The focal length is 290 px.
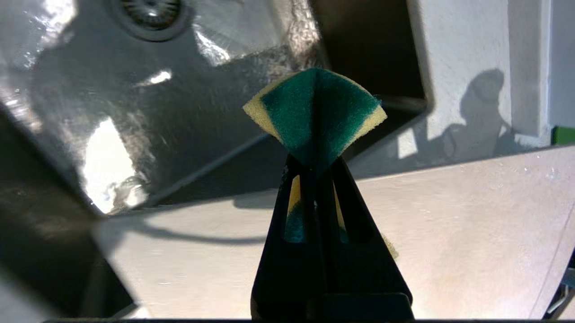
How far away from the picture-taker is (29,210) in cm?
33.6

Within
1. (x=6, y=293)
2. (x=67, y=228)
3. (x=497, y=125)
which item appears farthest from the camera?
(x=497, y=125)

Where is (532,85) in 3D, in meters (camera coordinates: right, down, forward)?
(0.369, -0.120, 0.439)

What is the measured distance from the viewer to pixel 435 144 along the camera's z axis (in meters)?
0.46

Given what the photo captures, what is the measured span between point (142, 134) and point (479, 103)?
1.804 ft

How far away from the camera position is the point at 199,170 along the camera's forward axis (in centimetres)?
50.9

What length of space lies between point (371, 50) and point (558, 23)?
238 mm

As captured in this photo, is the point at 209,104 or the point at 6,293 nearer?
the point at 6,293

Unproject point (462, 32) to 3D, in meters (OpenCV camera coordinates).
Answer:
(0.257, -0.196, 0.429)

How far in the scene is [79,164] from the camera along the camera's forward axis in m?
0.44

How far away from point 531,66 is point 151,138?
591mm

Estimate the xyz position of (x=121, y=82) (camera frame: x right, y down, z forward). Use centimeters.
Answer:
(-25.4, -12.4, 44.0)

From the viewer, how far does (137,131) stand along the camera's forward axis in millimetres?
461

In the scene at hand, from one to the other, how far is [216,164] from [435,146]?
36.4 cm

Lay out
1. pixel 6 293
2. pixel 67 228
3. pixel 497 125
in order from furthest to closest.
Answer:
pixel 497 125
pixel 67 228
pixel 6 293

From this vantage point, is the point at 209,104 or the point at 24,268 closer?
the point at 24,268

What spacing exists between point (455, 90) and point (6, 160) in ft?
2.03

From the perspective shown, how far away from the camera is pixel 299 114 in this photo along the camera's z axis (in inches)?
3.83

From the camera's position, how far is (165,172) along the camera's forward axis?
1.602 feet

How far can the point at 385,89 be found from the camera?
47.3 centimetres

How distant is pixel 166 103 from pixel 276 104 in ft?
1.40

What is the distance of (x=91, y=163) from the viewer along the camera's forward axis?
0.44m

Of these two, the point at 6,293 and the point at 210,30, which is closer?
the point at 6,293
